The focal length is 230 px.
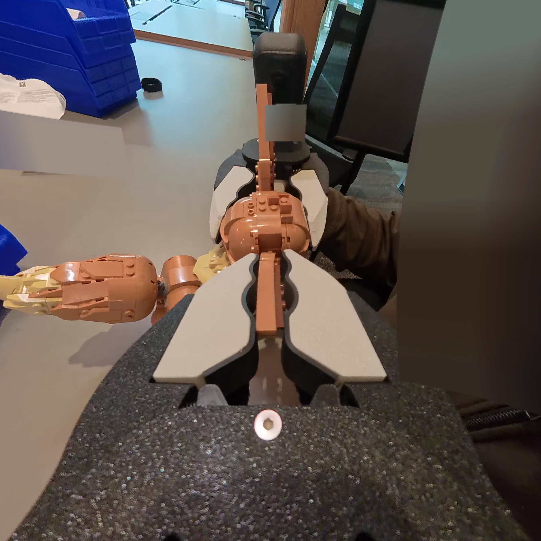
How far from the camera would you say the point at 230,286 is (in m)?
0.097

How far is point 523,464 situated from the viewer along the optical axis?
6.50 inches

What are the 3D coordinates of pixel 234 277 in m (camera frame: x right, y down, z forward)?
(-0.017, 0.003, 0.103)

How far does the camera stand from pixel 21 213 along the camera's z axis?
292 mm

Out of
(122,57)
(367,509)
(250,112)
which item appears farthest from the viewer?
(250,112)

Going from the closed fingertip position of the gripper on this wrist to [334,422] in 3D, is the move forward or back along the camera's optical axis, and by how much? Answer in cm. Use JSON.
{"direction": "back", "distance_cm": 9.4}

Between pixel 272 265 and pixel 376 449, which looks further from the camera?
pixel 272 265

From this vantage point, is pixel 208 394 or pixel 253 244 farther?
pixel 253 244

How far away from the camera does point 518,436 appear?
0.172m

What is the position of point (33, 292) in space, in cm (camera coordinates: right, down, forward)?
(-15.1, 1.4, 14.5)

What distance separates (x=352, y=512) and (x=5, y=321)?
31.7 cm

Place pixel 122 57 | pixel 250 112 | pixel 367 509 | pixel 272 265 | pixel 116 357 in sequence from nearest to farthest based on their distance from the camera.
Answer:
1. pixel 367 509
2. pixel 272 265
3. pixel 116 357
4. pixel 122 57
5. pixel 250 112

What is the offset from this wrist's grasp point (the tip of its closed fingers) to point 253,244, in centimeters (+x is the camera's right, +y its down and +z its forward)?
(-1.1, -0.8, 1.0)

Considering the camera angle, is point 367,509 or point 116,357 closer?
point 367,509

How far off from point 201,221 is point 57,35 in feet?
1.873

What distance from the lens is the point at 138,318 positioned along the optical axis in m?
0.174

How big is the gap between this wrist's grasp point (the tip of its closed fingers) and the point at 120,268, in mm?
110

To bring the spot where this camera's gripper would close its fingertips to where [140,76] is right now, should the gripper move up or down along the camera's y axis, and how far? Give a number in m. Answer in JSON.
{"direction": "up", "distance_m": 0.691}

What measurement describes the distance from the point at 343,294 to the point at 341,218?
0.269m

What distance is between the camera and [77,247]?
0.274 m

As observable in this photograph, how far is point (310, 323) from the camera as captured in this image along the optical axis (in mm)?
80

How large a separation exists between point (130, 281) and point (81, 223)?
0.212m

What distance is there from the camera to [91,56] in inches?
20.56

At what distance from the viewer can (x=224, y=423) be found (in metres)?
0.050

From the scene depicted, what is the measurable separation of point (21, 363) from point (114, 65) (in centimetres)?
75.4

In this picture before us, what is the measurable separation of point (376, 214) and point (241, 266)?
0.336m

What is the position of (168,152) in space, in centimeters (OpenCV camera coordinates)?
(-19.2, -22.4, 42.9)
